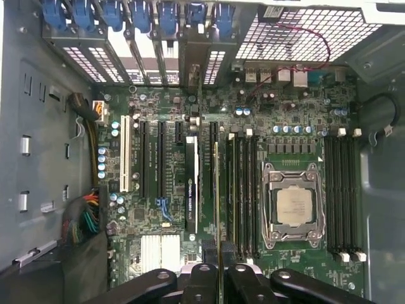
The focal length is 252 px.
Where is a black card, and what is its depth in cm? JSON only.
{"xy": [190, 184], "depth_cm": 22.8}
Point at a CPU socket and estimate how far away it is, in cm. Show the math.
Position in the image: (294, 206)
Opposite edges: (292, 171), (292, 241)
Size in pixels = 241 - 171 = 70 px
Actual size: about 8.3 cm
Distance from the camera = focal length * actual size / size in pixels = 252 * 8.3 / 70 = 29.9 cm
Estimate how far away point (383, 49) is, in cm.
22.6
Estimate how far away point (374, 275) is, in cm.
29.4
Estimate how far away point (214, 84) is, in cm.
29.5
